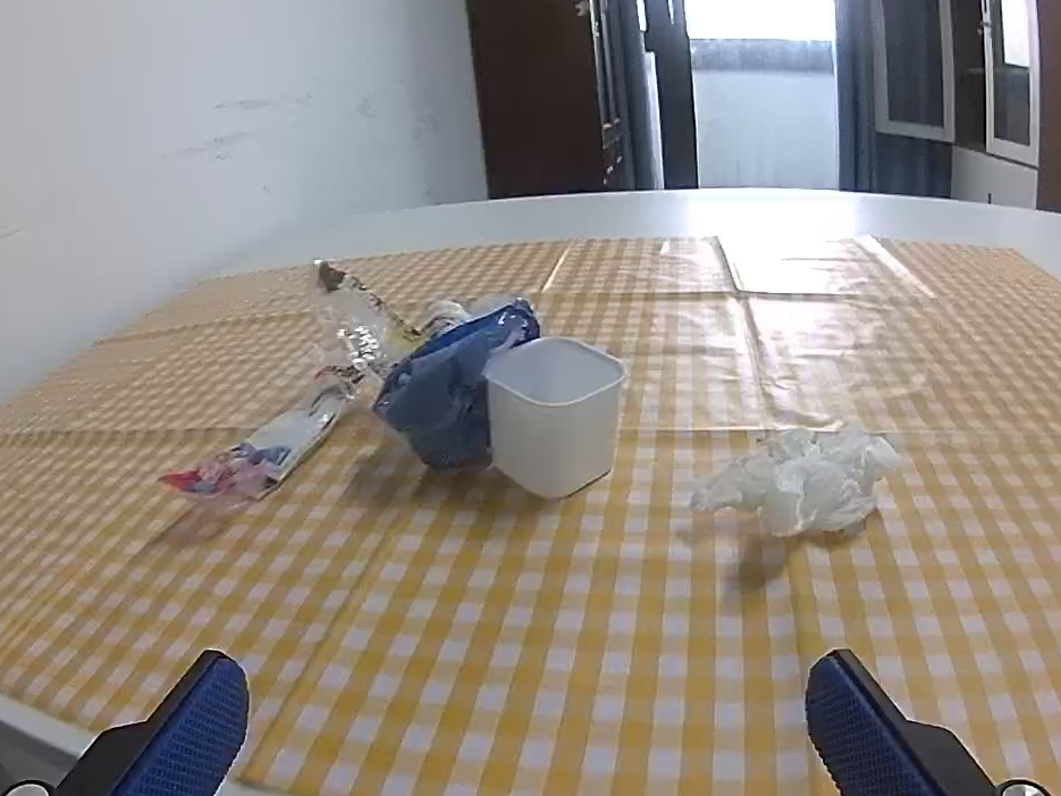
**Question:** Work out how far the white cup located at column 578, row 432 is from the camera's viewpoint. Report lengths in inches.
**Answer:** 14 in

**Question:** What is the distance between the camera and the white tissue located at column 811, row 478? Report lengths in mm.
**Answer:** 296 mm

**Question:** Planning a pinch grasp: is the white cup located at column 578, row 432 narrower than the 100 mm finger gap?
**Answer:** yes

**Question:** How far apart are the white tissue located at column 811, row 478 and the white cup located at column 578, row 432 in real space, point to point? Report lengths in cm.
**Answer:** 12 cm

